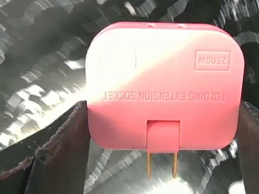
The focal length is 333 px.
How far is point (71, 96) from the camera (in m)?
0.304
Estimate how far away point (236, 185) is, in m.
0.269
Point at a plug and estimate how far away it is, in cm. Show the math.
Location: (163, 89)
Opposite edges: (86, 97), (239, 102)
Size in the image = √((239 − 86)² + (102 − 97)²) = 153 px
Actual size ≈ 6.3 cm
Depth = focal length × actual size / size in the image = 333 × 6.3 / 153 = 13.7 cm
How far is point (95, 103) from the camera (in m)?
0.135
